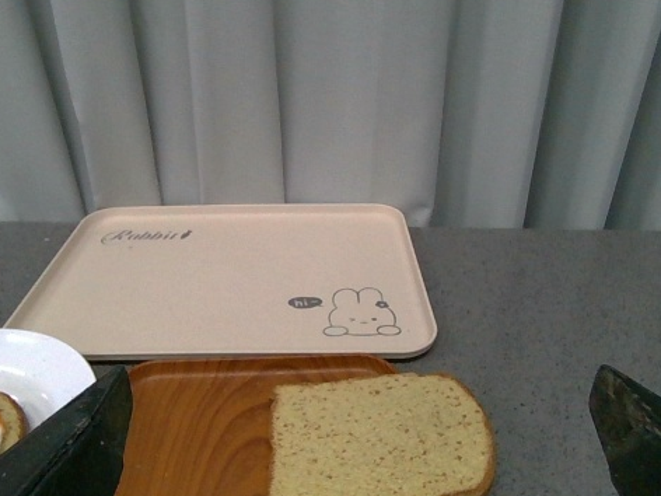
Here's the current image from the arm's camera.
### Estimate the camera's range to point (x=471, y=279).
About 57.4 centimeters

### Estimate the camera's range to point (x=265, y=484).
About 35.8 centimeters

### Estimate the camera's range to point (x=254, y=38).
About 55.4 centimeters

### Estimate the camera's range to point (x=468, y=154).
About 64.7 centimeters

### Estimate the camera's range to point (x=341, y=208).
About 67.4 centimeters

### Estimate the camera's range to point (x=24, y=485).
About 6.7 centimeters

